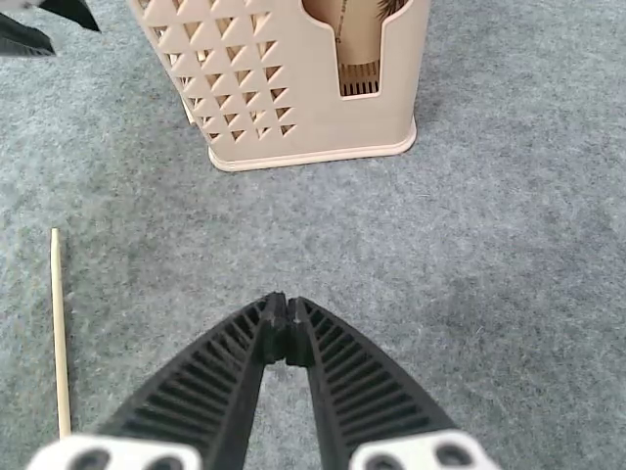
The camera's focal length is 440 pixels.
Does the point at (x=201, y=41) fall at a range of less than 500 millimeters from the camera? yes
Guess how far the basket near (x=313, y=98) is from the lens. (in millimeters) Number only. 250
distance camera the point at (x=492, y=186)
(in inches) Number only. 11.0
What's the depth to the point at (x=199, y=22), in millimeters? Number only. 205
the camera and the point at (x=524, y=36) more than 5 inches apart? yes
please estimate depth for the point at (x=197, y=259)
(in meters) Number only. 0.279
